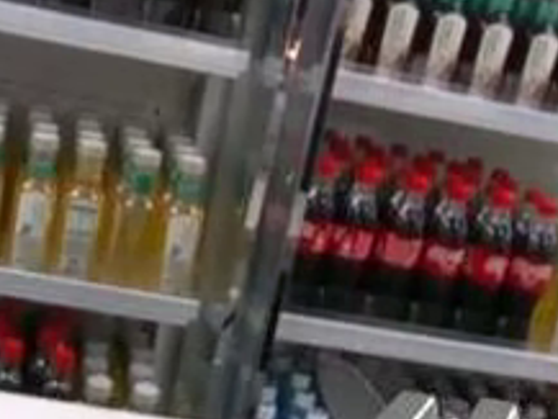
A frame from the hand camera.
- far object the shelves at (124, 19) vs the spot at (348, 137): spot at (348, 137)
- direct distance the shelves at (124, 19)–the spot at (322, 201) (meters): 0.391
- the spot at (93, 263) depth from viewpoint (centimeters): 120.0
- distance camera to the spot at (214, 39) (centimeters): 120.4
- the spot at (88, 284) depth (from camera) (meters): 1.169
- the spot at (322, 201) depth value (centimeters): 128.2
